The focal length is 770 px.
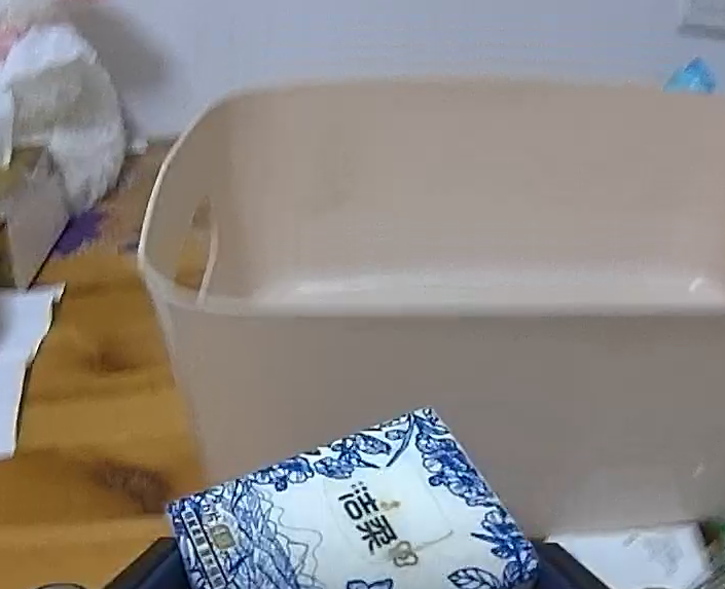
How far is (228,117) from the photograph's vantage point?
358mm

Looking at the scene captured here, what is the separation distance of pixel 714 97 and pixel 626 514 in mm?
237

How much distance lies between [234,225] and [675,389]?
227mm

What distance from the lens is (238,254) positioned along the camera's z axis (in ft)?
1.26

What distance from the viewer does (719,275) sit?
41.8 cm

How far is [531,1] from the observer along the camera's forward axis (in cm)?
63.7

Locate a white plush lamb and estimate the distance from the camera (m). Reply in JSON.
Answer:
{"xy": [15, 42], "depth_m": 0.468}

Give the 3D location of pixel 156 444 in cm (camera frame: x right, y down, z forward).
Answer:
(-9.1, 6.5, 32.9)

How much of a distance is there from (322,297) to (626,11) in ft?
1.45

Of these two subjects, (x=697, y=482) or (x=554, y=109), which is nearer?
(x=697, y=482)

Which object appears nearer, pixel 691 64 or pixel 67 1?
pixel 67 1

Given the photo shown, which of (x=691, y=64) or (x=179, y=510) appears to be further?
(x=691, y=64)

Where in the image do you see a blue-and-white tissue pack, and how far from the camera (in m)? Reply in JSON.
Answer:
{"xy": [355, 558], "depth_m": 0.140}

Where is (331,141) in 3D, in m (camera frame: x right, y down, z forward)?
(-0.016, -0.078, 0.390)

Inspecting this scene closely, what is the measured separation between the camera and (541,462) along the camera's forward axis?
0.809ft

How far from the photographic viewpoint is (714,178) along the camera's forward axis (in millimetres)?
398

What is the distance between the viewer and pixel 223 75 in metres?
0.63

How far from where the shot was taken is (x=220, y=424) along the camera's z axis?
0.24 meters

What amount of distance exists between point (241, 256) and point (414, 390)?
186 millimetres

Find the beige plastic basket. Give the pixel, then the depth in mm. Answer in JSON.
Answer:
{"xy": [550, 361], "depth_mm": 219}
